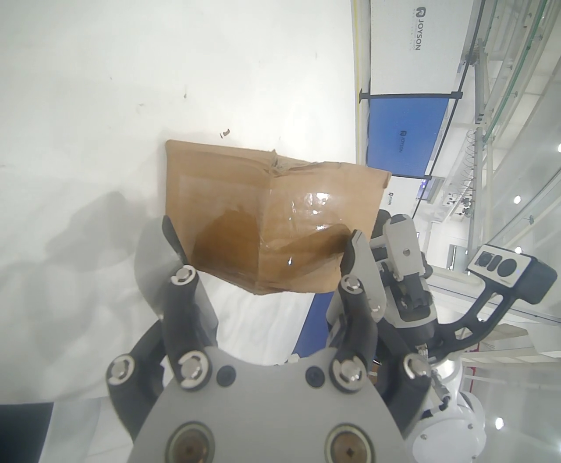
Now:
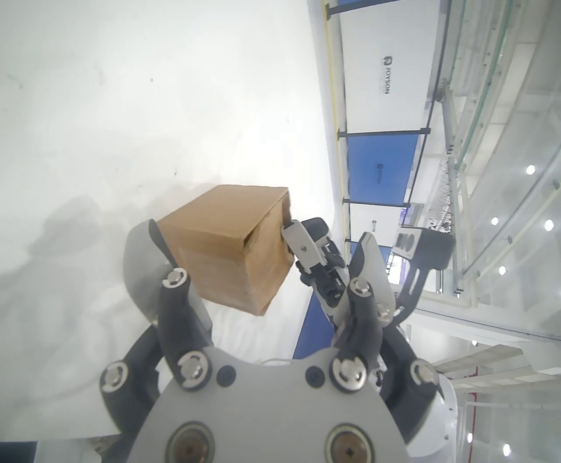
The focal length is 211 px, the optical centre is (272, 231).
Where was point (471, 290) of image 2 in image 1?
hidden
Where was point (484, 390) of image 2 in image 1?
[483, 365]
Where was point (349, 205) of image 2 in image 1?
hidden
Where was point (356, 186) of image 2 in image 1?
[375, 155]
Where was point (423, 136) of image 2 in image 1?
[454, 100]
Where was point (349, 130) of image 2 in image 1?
[372, 91]
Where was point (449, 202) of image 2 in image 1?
[472, 176]
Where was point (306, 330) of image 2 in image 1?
[318, 296]
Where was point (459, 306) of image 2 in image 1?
[468, 284]
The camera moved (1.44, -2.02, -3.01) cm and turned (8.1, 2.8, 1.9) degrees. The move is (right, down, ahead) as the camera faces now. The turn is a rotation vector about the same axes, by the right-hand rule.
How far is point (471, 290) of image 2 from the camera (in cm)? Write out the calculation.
Match in image 1: hidden, so can't triangulate
Depth by eye ≈ 499.6 cm
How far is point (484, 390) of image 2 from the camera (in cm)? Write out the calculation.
Match in image 1: (483, 365)
Lens distortion: too large to triangulate
Depth by eye ≈ 509.4 cm
